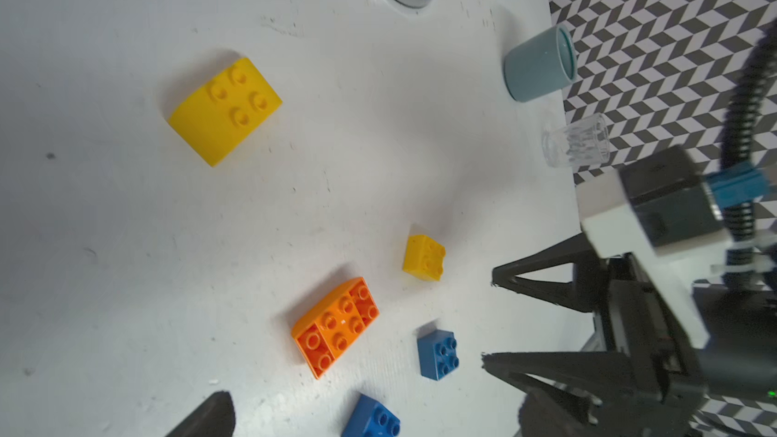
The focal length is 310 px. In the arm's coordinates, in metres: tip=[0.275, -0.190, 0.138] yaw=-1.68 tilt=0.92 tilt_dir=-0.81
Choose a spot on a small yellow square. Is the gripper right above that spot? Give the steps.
Small yellow square: pixel (424, 254)
Spot straight below the gripper: (227, 340)
Gap right in the picture: about 0.159 m
Gap up in the picture: about 0.054 m
Picture right, in the arm's axes = (cos(yaw), sin(yaw)) = (cos(-1.68), sin(-1.68)) = (-0.109, -0.994)
Picture up, in the arm's axes = (-sin(yaw), cos(yaw)) = (0.994, -0.109)
Move = gap right * picture right + gap up * picture up = 0.159 * (-0.109, -0.994) + 0.054 * (0.994, -0.109) = (0.036, -0.164) m
Goal = tip + move = (0.275, -0.190) + (0.036, -0.164) = (0.311, -0.354) m
Distance to move = sqrt(0.036^2 + (-0.164)^2) = 0.168 m
Lined up (within 0.02 m)? 0.168 >= 0.02, so no
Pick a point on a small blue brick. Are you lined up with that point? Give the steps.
Small blue brick: pixel (372, 429)
Spot straight below the gripper: (227, 340)
Gap right in the picture: about 0.101 m
Gap up in the picture: about -0.066 m
Picture right, in the arm's axes = (cos(yaw), sin(yaw)) = (cos(-1.68), sin(-1.68)) = (-0.109, -0.994)
Picture up, in the arm's axes = (-sin(yaw), cos(yaw)) = (0.994, -0.109)
Move = gap right * picture right + gap up * picture up = 0.101 * (-0.109, -0.994) + (-0.066) * (0.994, -0.109) = (-0.077, -0.093) m
Goal = tip + move = (0.275, -0.190) + (-0.077, -0.093) = (0.198, -0.283) m
Distance to move = sqrt((-0.077)^2 + (-0.093)^2) = 0.121 m
Lined up (within 0.02 m)? 0.121 >= 0.02, so no
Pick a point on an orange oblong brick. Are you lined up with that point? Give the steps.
Orange oblong brick: pixel (326, 331)
Spot straight below the gripper: (227, 340)
Gap right in the picture: about 0.059 m
Gap up in the picture: about 0.000 m
Picture right, in the arm's axes = (cos(yaw), sin(yaw)) = (cos(-1.68), sin(-1.68)) = (-0.109, -0.994)
Picture up, in the arm's axes = (-sin(yaw), cos(yaw)) = (0.994, -0.109)
Move = gap right * picture right + gap up * picture up = 0.059 * (-0.109, -0.994) + 0.000 * (0.994, -0.109) = (-0.006, -0.059) m
Goal = tip + move = (0.275, -0.190) + (-0.006, -0.059) = (0.269, -0.249) m
Distance to move = sqrt((-0.006)^2 + (-0.059)^2) = 0.059 m
Lined up (within 0.02 m)? 0.059 >= 0.02, so no
